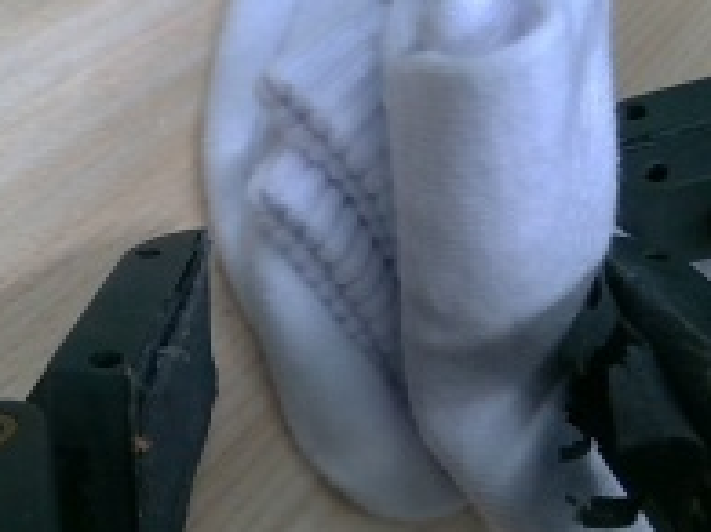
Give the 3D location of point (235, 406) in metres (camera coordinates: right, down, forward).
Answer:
(-0.017, 0.020, 0.111)

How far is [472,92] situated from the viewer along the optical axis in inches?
3.00

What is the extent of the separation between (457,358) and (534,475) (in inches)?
0.63

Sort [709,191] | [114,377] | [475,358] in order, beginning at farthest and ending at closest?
1. [709,191]
2. [475,358]
3. [114,377]

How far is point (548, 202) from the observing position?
0.082m

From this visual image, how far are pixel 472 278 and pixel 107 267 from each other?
51 mm

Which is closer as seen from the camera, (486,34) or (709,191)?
(486,34)

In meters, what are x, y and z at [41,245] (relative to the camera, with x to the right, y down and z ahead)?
(-0.041, -0.003, 0.102)

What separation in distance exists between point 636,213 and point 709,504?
0.054 meters

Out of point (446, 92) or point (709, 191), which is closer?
point (446, 92)

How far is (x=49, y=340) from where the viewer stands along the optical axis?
0.100 m

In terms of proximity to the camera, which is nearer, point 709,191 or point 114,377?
point 114,377

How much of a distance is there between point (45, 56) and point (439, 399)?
0.071 m

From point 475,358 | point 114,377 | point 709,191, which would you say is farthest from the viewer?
point 709,191

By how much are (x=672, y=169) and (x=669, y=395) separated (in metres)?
0.048

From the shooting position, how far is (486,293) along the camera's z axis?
0.277 feet

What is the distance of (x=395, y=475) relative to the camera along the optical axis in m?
0.114

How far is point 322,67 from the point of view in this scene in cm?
9.4

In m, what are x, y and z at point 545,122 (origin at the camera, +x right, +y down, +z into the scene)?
(0.018, -0.014, 0.078)

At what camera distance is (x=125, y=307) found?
0.076 m

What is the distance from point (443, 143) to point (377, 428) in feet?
0.146

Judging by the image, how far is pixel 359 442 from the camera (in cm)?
11.0

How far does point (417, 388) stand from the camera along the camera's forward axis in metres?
0.093
